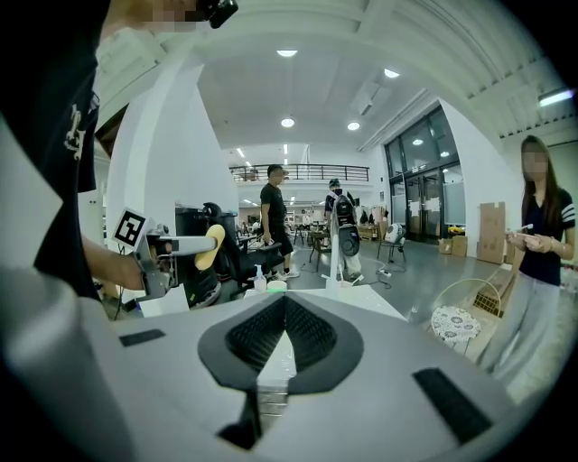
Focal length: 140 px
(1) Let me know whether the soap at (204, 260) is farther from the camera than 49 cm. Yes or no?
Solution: No.
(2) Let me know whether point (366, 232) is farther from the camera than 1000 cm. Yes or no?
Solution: No.
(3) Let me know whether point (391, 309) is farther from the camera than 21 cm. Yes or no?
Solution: Yes.
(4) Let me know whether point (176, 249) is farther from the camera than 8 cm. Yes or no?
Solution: Yes.
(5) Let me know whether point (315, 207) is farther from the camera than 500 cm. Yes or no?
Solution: Yes.
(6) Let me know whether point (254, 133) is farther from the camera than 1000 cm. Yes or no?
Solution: No.
